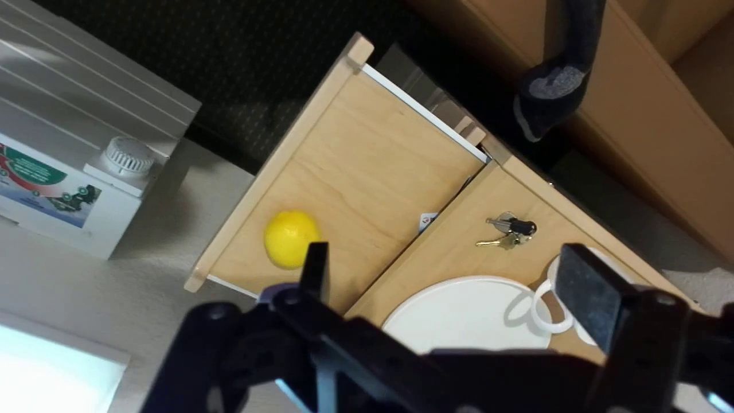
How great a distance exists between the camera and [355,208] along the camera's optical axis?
0.553 meters

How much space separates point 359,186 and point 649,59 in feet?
1.226

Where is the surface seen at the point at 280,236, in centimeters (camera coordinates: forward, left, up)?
(50.3, 10.4, -3.3)

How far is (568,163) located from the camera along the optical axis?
121.2cm

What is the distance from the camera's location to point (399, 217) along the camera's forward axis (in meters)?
0.569

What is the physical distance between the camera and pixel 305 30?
113.5 cm

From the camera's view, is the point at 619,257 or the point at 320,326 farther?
the point at 619,257

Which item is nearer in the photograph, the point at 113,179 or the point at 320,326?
the point at 320,326

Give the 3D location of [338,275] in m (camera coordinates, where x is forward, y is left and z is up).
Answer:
(0.606, 0.042, -0.096)

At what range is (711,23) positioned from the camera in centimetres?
70.1

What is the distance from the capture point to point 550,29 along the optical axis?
468mm

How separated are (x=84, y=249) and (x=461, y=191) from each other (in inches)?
22.58

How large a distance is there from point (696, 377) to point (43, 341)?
24.76 inches

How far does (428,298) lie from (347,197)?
18.2 cm

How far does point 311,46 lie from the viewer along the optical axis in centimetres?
115.7

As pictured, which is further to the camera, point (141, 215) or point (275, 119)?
point (275, 119)

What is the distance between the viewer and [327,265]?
5.78 inches

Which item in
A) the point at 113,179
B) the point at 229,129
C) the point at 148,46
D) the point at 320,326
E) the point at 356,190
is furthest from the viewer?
the point at 229,129

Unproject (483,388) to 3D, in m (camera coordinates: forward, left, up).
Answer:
(0.081, -0.022, -0.035)

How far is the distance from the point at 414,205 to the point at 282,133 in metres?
0.810

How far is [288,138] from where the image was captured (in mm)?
495

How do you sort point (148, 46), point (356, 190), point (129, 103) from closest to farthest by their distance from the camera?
1. point (356, 190)
2. point (129, 103)
3. point (148, 46)

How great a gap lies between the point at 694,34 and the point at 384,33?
70.2 cm
